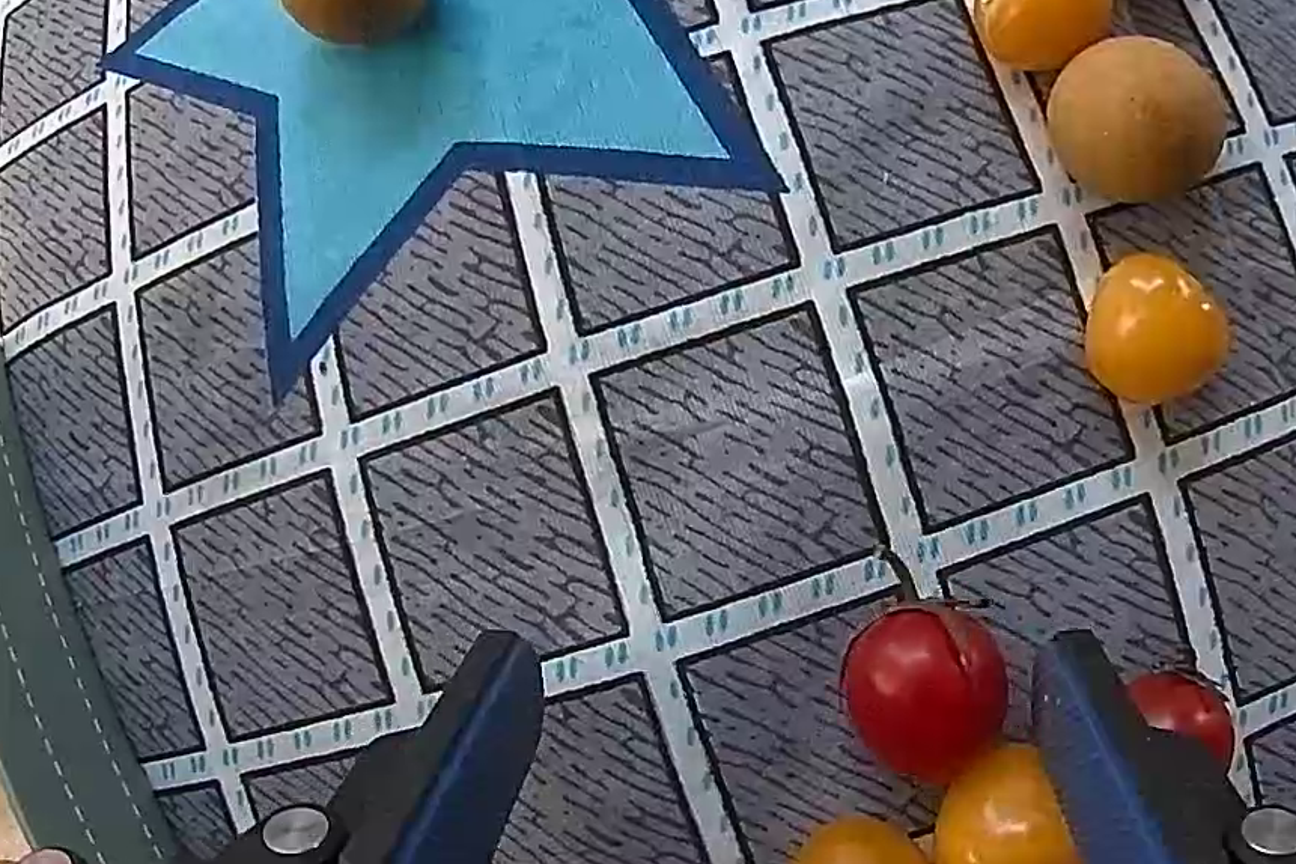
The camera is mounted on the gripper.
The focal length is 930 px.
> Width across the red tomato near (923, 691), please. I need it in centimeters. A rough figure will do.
approximately 2 centimeters
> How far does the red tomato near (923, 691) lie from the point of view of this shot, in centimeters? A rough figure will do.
approximately 12 centimeters
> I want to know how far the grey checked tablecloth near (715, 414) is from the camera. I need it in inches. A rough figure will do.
approximately 5 inches
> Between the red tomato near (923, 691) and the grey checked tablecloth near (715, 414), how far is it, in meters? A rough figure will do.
approximately 0.05 meters
